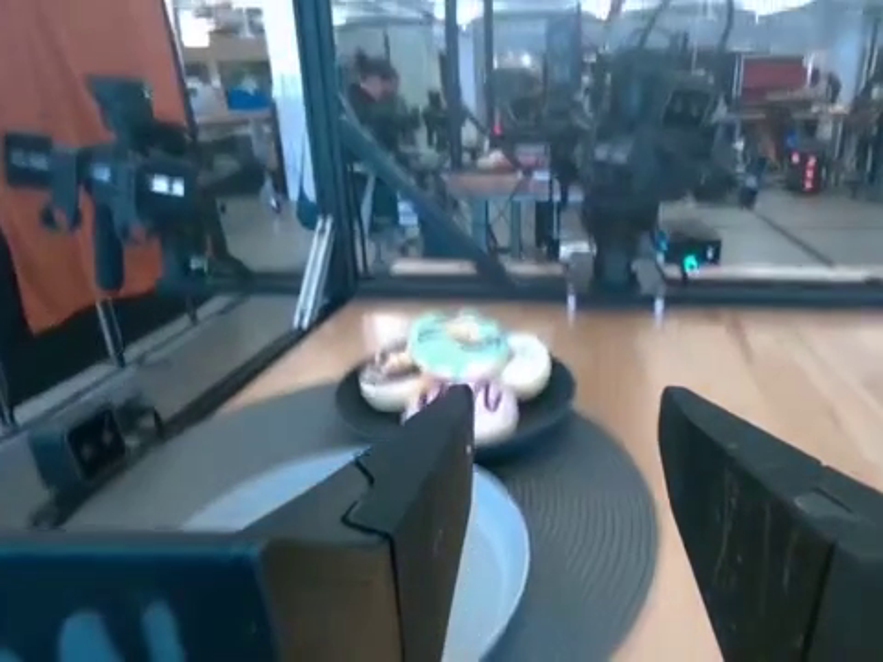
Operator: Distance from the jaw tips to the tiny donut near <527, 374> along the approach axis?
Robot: Around 35.3 cm forward.
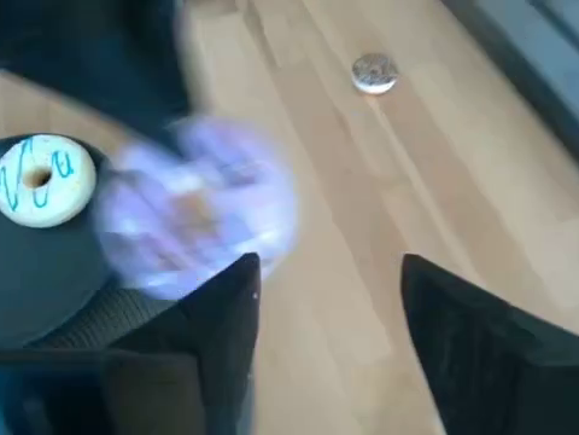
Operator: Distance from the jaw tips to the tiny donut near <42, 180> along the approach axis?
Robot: Around 22.3 cm forward.
